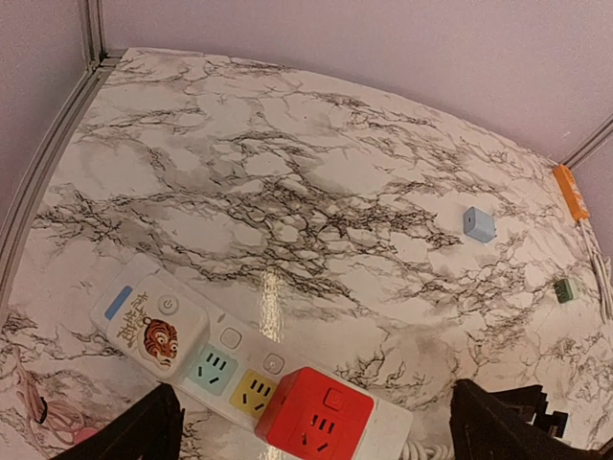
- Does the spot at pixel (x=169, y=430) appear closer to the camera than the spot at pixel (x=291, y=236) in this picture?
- yes
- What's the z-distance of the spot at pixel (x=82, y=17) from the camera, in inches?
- 14.1 inches
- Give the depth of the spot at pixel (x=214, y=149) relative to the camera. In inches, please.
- 15.0 inches
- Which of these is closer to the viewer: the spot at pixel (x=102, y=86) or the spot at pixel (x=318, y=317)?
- the spot at pixel (x=318, y=317)
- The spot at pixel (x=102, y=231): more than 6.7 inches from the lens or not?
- yes
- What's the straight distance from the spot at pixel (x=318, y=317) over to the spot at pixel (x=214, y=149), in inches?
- 9.4 inches
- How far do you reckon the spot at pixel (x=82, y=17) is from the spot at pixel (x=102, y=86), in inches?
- 6.2 inches
